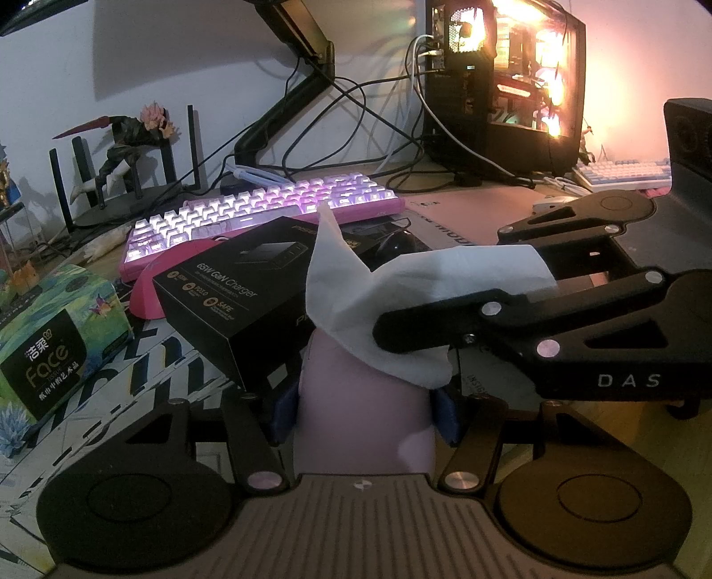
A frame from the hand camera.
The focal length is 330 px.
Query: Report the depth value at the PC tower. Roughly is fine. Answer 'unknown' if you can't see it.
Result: 51 cm
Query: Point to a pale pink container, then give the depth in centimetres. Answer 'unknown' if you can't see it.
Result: (356, 401), 12 cm
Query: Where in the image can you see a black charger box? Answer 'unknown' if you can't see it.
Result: (240, 285)
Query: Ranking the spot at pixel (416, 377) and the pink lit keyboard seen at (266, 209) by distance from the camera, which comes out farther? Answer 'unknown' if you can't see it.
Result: the pink lit keyboard seen at (266, 209)
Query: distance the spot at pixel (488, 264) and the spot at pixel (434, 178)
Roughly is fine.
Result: 49 cm
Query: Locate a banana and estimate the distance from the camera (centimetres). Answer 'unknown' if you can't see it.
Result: unknown
